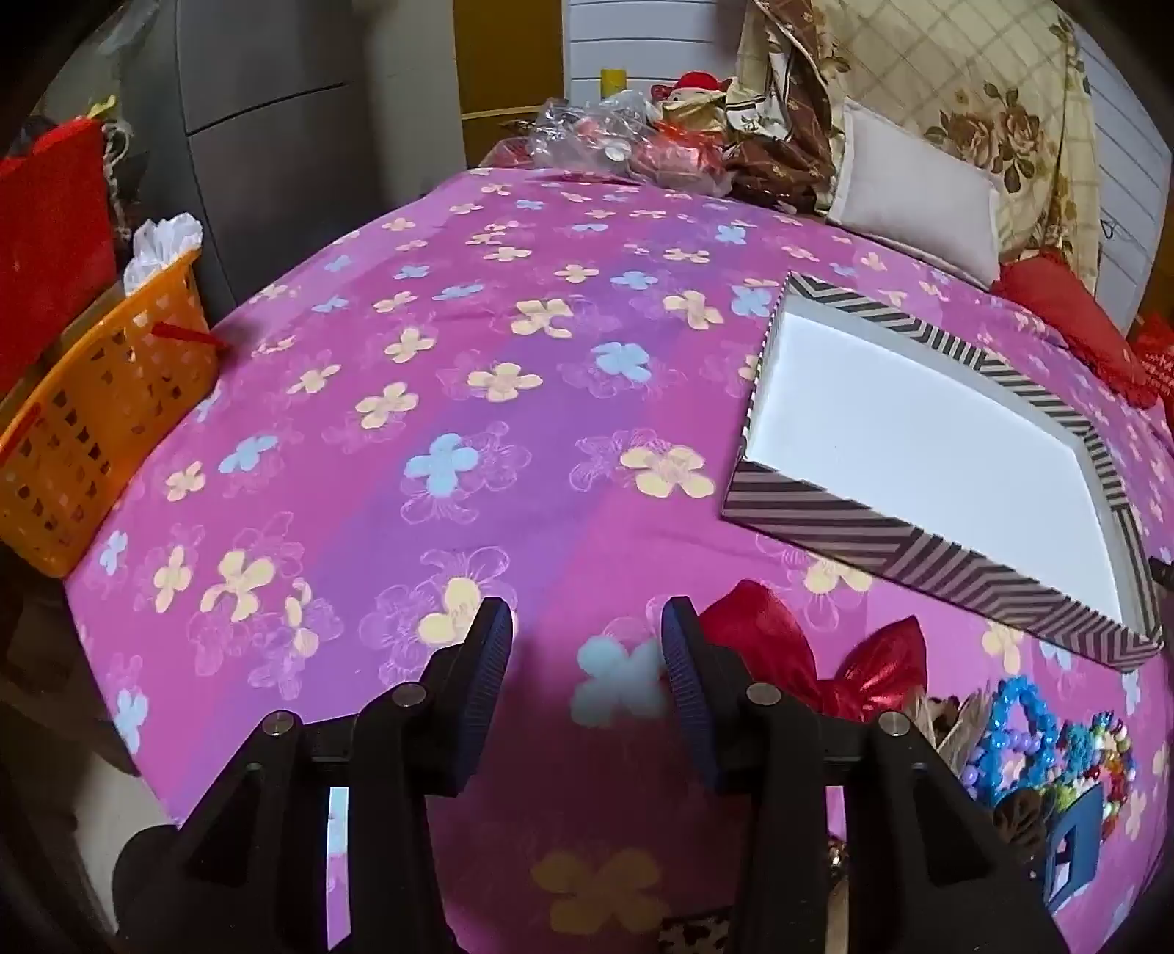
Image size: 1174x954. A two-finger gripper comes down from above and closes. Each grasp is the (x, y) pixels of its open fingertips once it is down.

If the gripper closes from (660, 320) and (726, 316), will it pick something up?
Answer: No

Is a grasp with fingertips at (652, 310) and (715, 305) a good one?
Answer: Yes

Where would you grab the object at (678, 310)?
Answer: [[642, 322], [718, 296]]

